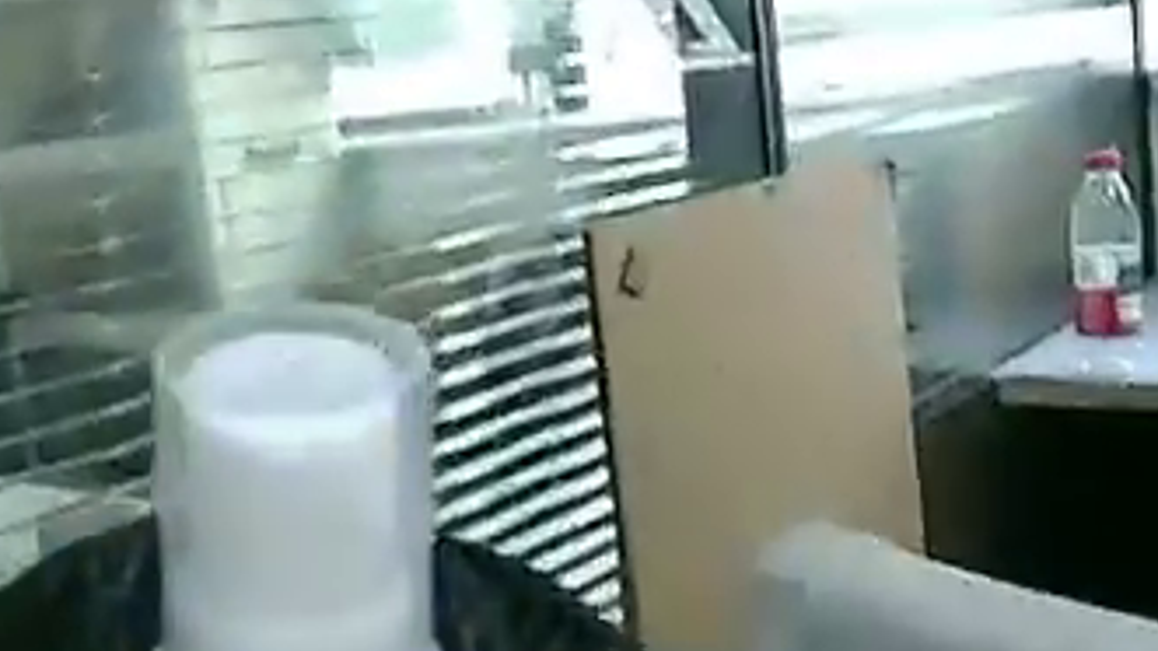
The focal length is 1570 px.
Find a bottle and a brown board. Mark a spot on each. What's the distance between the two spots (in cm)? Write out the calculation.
Bottle: pixel (1107, 222), depth ≈ 169.0 cm
Brown board: pixel (750, 302), depth ≈ 123.3 cm
Difference in the image plane ≈ 50.2 cm
Depth difference = 169.0 - 123.3 = 45.7 cm
Straight-line distance = √(difference in the image plane² + depth difference²) = √(50.2² + 45.7²) = 67.9 cm
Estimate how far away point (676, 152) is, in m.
1.20
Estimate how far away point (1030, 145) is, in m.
1.66
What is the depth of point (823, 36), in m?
1.35
